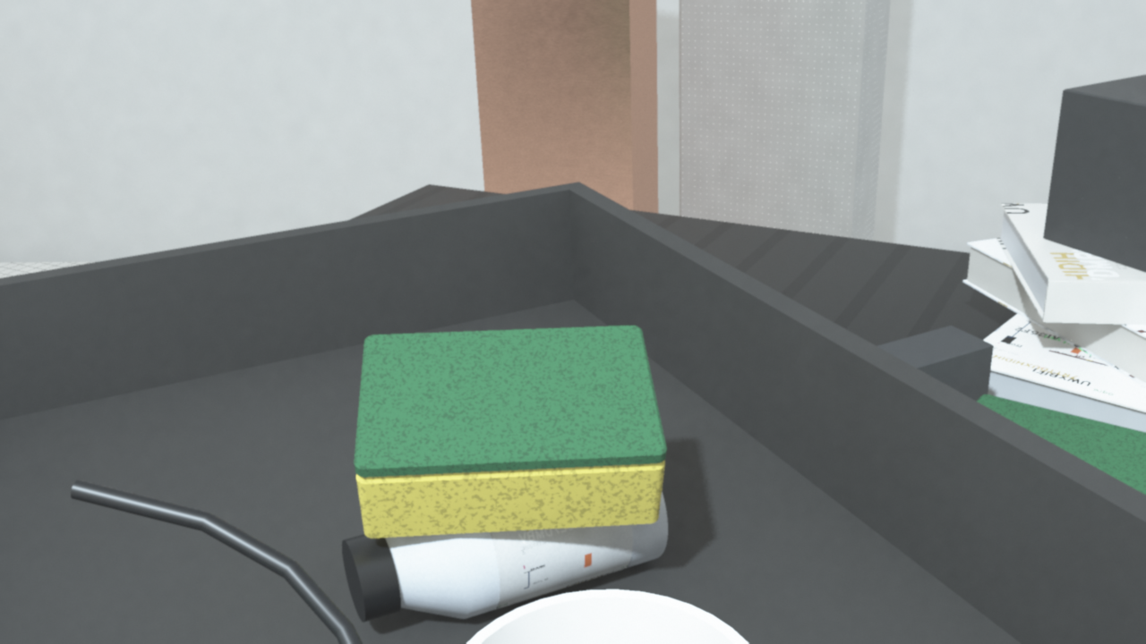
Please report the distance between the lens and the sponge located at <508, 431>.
The camera is 37.4 cm from the sponge located at <508, 431>.
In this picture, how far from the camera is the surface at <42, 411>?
It's about 58.6 cm away.
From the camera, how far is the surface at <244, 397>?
59.2 cm or so.
